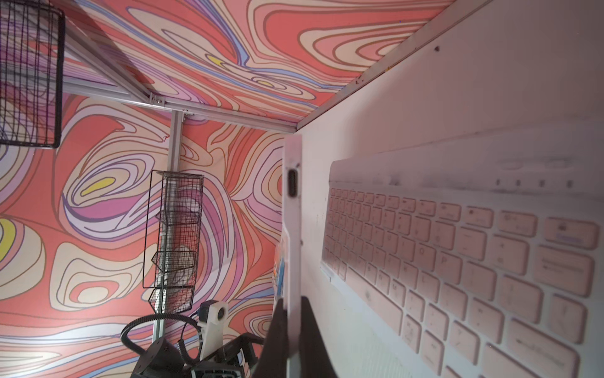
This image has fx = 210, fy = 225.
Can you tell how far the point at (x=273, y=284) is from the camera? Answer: About 78.4 centimeters.
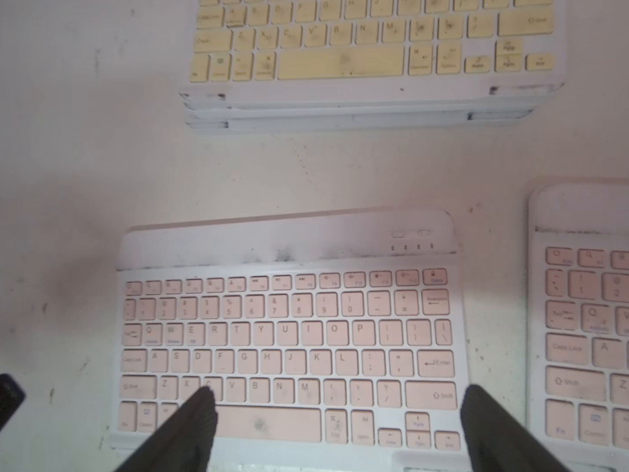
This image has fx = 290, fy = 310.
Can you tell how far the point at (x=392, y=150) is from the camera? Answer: About 20.1 centimeters.
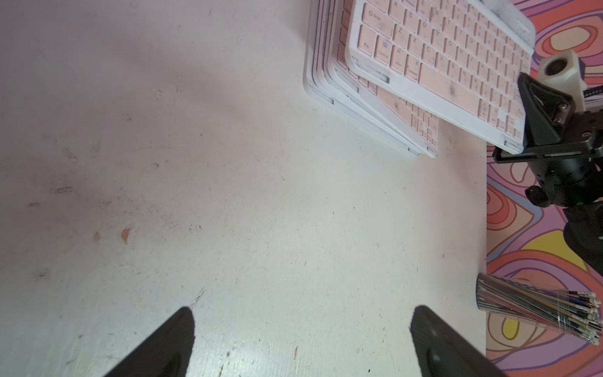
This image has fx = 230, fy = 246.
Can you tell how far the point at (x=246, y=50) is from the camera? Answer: About 18.9 centimeters.
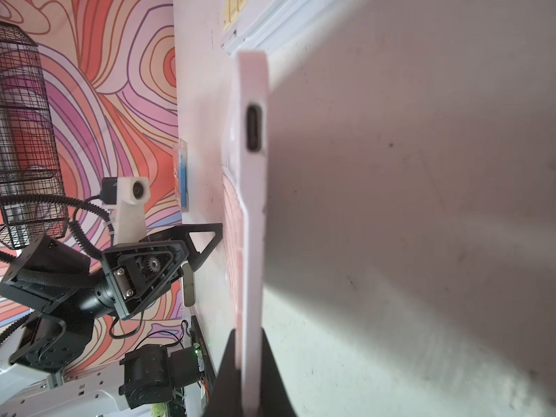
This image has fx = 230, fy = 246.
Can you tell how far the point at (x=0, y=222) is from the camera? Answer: About 45.4 centimeters.
